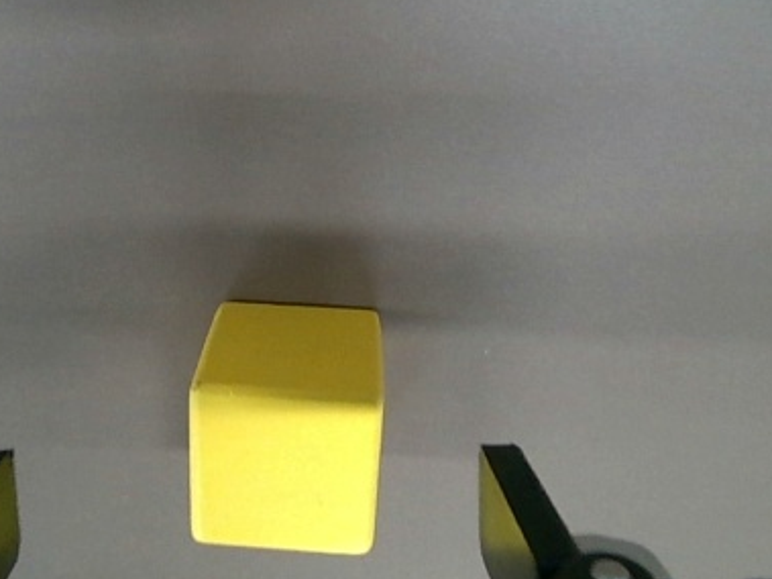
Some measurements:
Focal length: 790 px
Query: With the gripper opened to 22 mm, will the small bright yellow block at (288, 400) fit between the fingers? Reply YES or NO.
Result: NO
Query: So how far away from us is the small bright yellow block at (288, 400) in this picture?
Result: 198 mm
